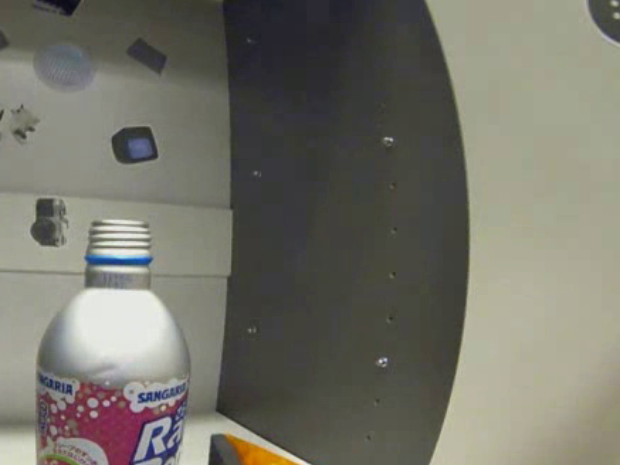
**Question:** How far away from the viewer does the surface at 284,158 sit, in inches?
**Answer:** 15 inches

**Question:** At what distance from the camera does the bottle appear, in inches?
**Answer:** 5 inches

